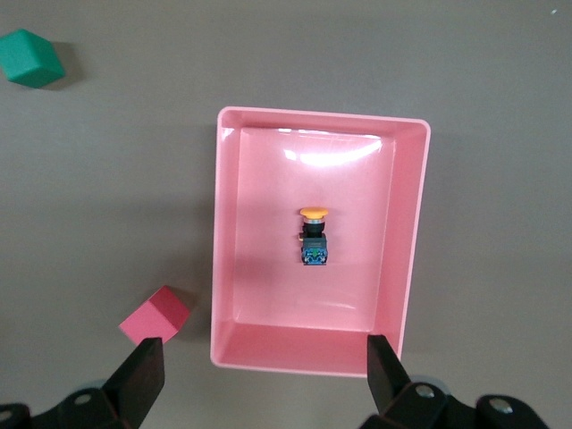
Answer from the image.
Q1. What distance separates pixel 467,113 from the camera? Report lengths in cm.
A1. 47.4 cm.

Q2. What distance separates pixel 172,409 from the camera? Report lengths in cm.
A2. 56.3 cm.

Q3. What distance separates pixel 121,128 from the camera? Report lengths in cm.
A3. 48.9 cm.

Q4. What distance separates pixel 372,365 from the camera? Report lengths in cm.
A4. 14.0 cm.

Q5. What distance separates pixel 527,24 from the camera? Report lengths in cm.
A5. 45.4 cm.

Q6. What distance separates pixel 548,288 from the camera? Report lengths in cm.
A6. 51.3 cm.

